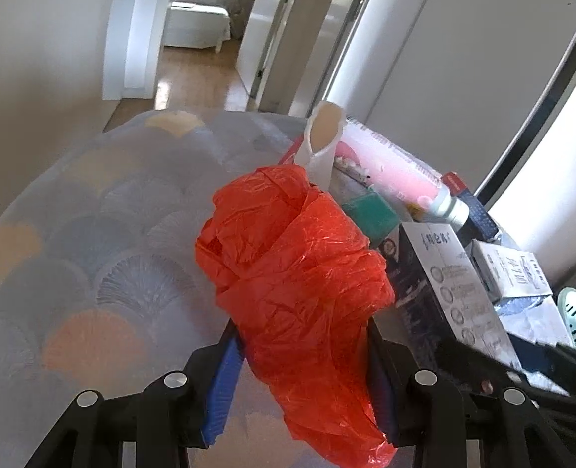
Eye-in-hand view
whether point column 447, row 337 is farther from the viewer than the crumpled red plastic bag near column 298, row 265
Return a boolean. True
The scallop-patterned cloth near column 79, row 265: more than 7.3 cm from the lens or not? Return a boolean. True
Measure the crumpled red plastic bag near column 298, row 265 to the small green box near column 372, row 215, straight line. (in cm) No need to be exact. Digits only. 15
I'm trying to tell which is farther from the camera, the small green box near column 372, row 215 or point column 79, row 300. small green box near column 372, row 215
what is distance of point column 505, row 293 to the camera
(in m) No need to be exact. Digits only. 0.19
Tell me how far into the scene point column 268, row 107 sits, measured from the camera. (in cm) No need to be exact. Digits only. 220
